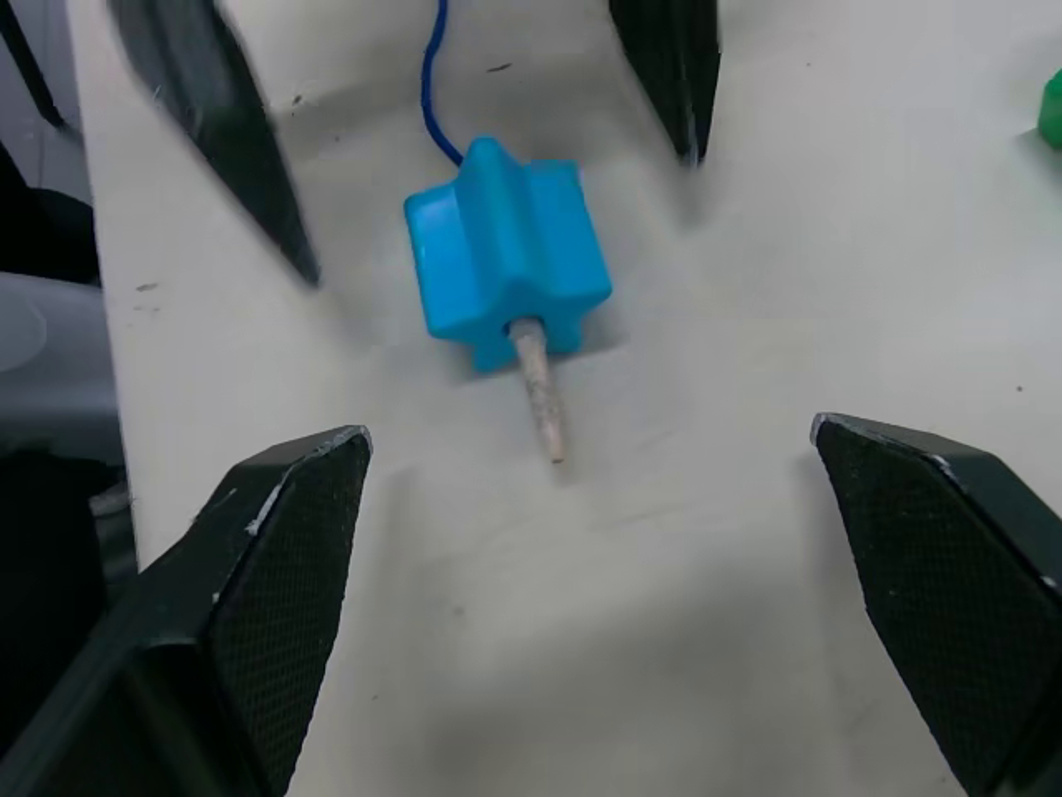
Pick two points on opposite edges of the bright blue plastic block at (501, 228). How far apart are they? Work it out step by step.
Real size ~ 3.5 cm
Edges: (482, 138), (521, 316)
Size in pixels = sqrt((521 - 482)**2 + (316 - 138)**2) = 182 px
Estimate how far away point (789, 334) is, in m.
0.126
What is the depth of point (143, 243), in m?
0.150
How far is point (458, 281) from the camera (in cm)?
12.0
